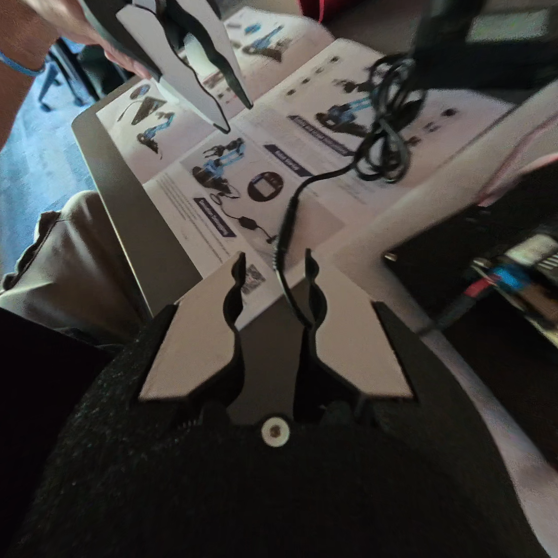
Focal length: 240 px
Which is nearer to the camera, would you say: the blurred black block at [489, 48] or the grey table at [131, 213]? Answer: the blurred black block
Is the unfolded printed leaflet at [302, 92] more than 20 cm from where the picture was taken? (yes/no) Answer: yes
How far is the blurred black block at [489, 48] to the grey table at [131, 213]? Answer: 34.6 cm
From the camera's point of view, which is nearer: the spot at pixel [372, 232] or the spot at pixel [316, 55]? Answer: the spot at pixel [372, 232]
